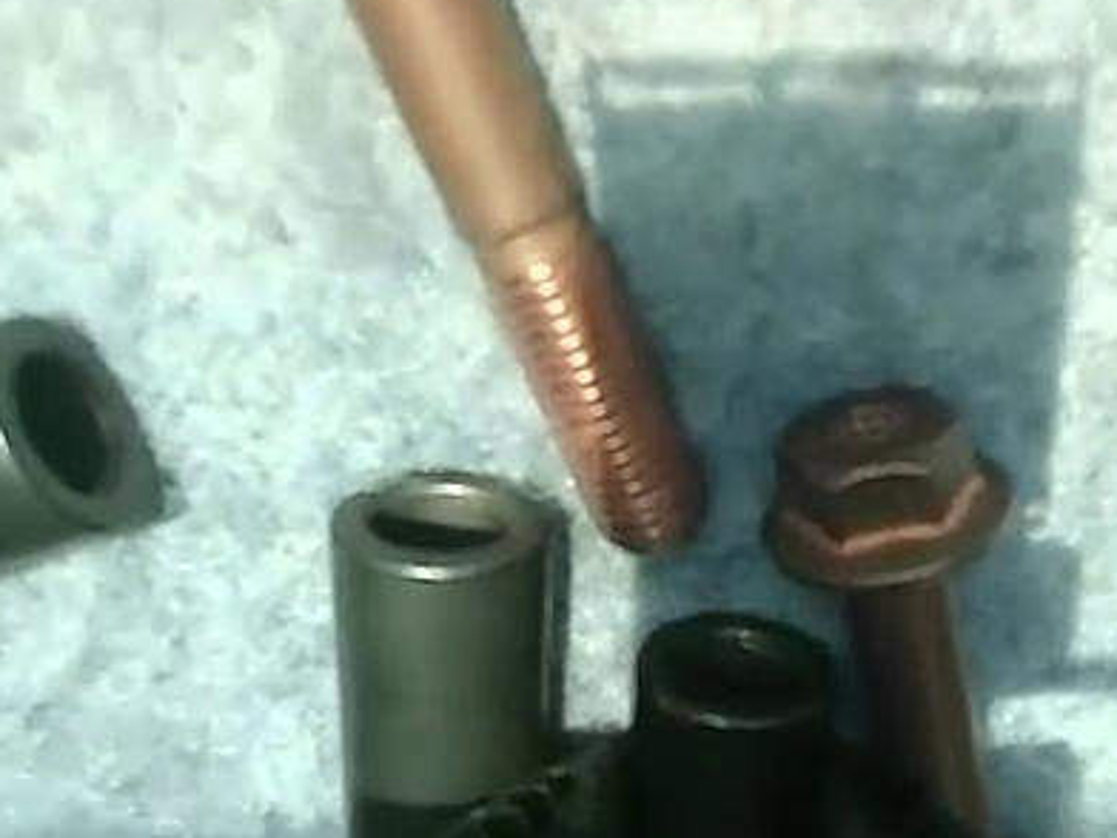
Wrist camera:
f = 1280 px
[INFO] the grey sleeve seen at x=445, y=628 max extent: 3.1cm.
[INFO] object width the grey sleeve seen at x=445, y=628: 1.8cm.
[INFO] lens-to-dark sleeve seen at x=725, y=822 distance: 10.9cm.
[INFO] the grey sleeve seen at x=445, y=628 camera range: 10.1cm.
